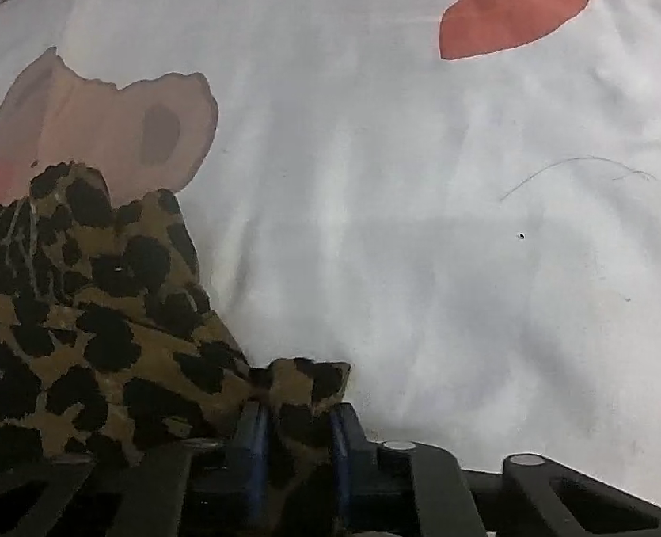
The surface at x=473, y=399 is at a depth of 149 millimetres.
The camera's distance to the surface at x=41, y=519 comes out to 65 millimetres.
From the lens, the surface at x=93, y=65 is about 300 millimetres away.
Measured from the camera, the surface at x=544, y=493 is 78 millimetres away.
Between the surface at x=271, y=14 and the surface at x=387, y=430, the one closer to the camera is the surface at x=387, y=430.
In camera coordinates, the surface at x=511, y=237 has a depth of 168 millimetres.
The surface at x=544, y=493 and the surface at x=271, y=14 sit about 251 millimetres from each other.
